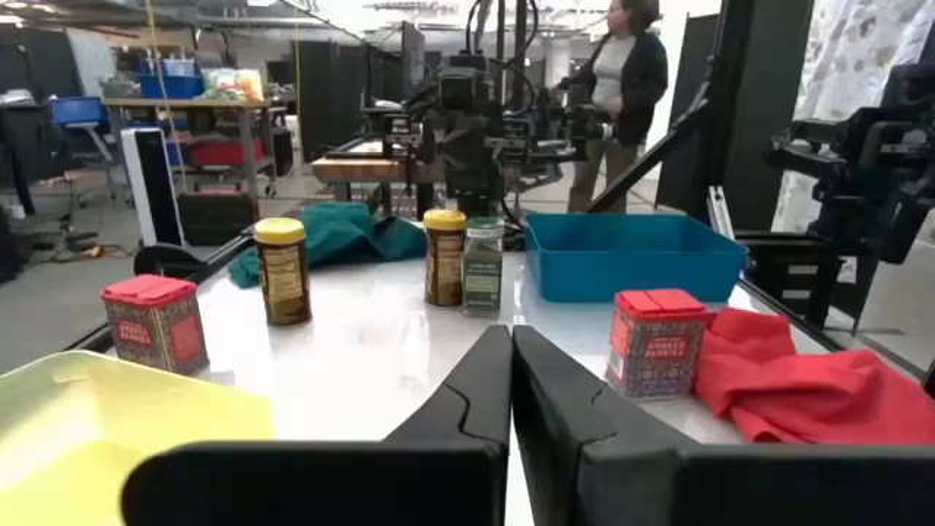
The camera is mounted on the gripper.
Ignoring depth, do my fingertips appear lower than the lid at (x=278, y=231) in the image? Yes.
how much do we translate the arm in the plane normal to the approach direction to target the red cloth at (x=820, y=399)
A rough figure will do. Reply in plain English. Translate 0.26m to the right and 0.16m down.
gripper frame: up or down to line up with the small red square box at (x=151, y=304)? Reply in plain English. The gripper should go down.
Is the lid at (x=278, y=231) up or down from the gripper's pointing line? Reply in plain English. Move the gripper down.
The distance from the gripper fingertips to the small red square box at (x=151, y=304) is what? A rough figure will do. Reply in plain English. Roughly 0.38m.
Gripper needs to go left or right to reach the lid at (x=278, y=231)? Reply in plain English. The lid at (x=278, y=231)? left.
